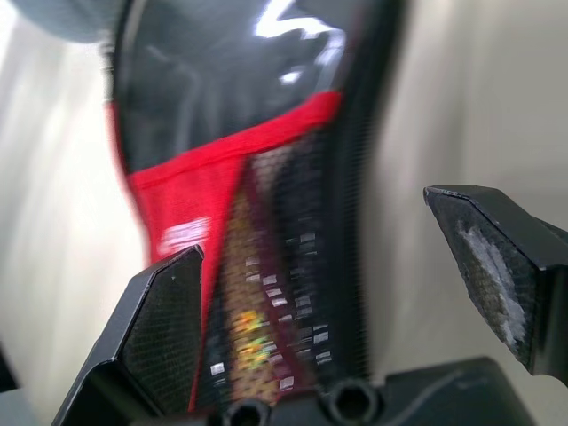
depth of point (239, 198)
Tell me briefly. Its depth is about 131 mm.
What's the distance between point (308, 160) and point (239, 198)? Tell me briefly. Around 30 mm, point to point.
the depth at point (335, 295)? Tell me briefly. About 115 mm from the camera.
